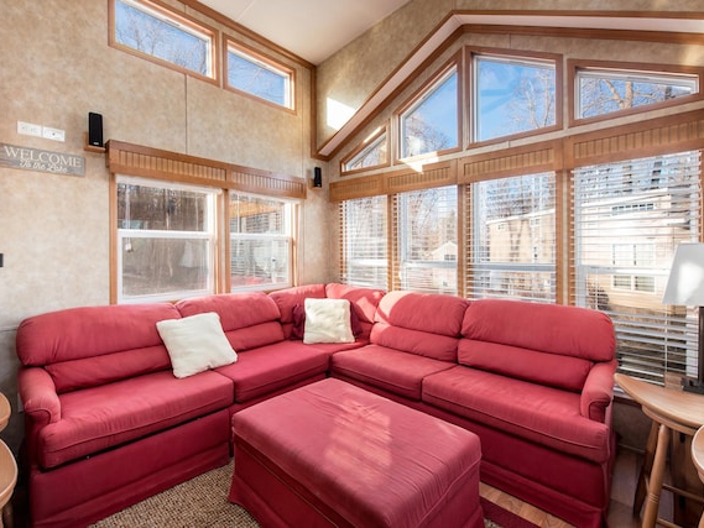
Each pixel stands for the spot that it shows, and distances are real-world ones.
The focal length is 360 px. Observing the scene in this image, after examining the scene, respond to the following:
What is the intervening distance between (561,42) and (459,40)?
3.10 ft

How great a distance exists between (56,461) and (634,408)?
3554mm

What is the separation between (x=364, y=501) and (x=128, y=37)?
3.84m

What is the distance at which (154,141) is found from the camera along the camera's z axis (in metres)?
3.14

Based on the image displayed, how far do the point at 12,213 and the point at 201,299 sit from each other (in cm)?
143

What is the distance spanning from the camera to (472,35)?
3.42 metres

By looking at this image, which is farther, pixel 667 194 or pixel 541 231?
pixel 541 231

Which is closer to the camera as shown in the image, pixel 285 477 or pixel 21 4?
pixel 285 477

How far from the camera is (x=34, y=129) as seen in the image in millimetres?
2547

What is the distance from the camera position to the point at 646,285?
8.59 feet

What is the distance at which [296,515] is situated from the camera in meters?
1.64

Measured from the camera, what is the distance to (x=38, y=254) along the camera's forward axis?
259 cm

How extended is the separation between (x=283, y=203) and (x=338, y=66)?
1.78 metres

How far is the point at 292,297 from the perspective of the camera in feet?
12.7

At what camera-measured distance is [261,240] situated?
4.14m

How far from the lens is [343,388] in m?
2.34

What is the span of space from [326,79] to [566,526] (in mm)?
4708

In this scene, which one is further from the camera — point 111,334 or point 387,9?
point 387,9

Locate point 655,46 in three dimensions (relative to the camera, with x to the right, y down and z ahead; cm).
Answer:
(208, -150, 253)

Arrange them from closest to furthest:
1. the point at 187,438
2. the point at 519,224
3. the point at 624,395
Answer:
the point at 187,438 → the point at 624,395 → the point at 519,224

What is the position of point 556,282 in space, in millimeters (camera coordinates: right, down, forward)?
(1667, 151, 2992)

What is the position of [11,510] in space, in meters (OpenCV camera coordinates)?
(-1.78, 1.29, 1.83)

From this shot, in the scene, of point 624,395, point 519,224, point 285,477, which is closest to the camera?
point 285,477
